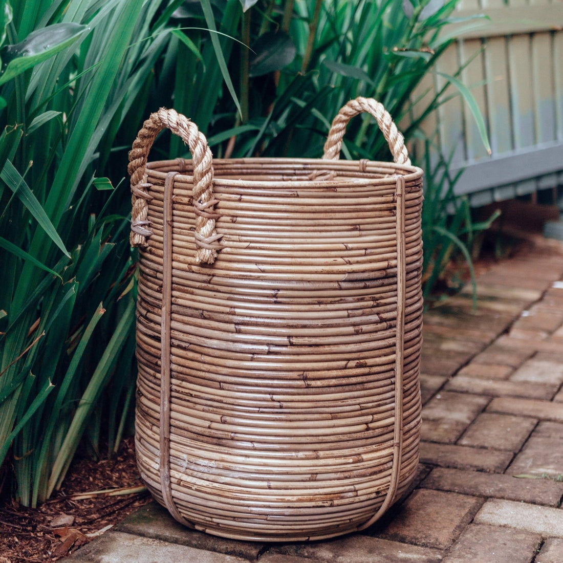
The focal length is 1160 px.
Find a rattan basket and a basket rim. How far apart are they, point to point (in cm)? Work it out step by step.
Rattan basket: at (277, 334), depth ≈ 141.0 cm
Basket rim: at (290, 168), depth ≈ 167.8 cm
Gap in the image plane ≈ 22.8 cm
Depth gap = 167.8 - 141.0 = 26.8 cm
Distance = √(gap in the image plane² + depth gap²) = √(22.8² + 26.8²) = 35.2 cm
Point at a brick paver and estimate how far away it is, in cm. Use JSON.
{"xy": [501, 388], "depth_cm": 209.2}
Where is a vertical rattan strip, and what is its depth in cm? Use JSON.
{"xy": [165, 352], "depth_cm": 146.5}
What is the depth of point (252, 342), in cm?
141.4
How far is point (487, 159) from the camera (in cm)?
281.5
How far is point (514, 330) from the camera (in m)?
2.437
